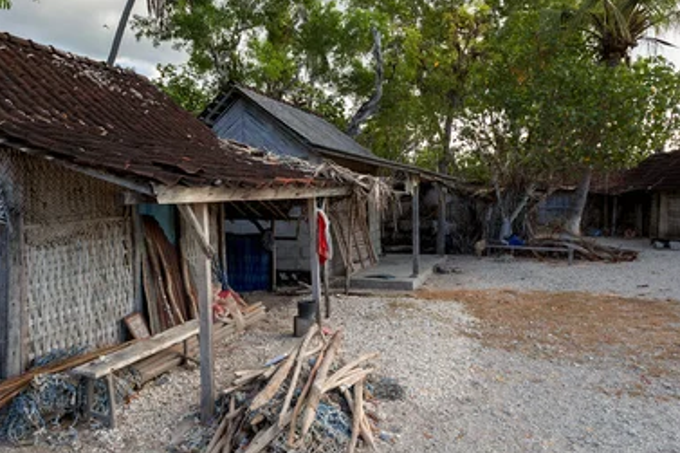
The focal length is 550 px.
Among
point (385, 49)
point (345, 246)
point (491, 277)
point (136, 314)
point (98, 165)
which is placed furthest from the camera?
point (385, 49)

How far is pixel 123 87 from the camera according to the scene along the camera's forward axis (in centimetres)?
858

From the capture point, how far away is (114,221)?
6511 mm

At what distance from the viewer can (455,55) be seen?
25944mm

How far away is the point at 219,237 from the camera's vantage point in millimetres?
9410

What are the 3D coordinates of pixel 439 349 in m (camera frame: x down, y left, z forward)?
(1.75, -1.39, 8.17)

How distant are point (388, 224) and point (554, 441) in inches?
625

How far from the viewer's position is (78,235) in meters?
5.93

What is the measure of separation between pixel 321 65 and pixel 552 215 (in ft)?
43.7

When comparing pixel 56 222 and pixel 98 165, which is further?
pixel 56 222

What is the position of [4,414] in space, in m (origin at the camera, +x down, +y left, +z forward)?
(1.76, 3.15, 4.95)

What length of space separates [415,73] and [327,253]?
1834cm

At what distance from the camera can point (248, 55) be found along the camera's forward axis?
72.2ft

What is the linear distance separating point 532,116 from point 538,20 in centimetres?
453

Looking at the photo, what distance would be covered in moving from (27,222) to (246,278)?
7.57 m

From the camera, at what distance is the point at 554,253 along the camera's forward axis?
63.5ft

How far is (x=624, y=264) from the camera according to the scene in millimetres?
17797

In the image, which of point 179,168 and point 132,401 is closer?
point 179,168

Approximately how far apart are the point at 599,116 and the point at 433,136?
985cm

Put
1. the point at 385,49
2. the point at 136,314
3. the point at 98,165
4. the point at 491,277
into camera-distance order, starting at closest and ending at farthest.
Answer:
the point at 98,165 → the point at 136,314 → the point at 491,277 → the point at 385,49

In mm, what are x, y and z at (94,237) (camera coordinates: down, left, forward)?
(126, 2857, 6189)

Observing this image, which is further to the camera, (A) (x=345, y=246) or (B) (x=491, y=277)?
(B) (x=491, y=277)

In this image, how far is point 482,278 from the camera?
15.2 meters
